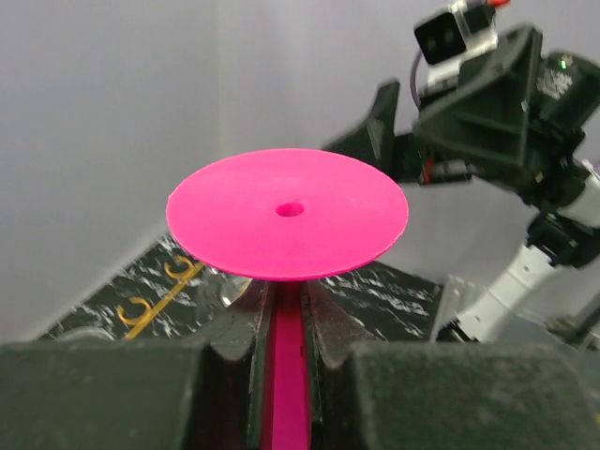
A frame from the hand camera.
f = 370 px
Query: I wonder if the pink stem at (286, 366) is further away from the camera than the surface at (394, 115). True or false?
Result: False.
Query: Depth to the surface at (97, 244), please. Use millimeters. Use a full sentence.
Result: From the viewpoint of this photo, the surface at (97, 244) is 832 mm away.
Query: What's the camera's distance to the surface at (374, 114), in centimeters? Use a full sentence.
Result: The surface at (374, 114) has a depth from the camera of 32.8 cm.
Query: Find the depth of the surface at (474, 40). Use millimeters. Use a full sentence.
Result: The surface at (474, 40) has a depth from the camera of 307 mm.
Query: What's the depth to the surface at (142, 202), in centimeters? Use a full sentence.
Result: The camera is separated from the surface at (142, 202) by 91.9 cm.
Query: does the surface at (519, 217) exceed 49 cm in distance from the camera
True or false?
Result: True.
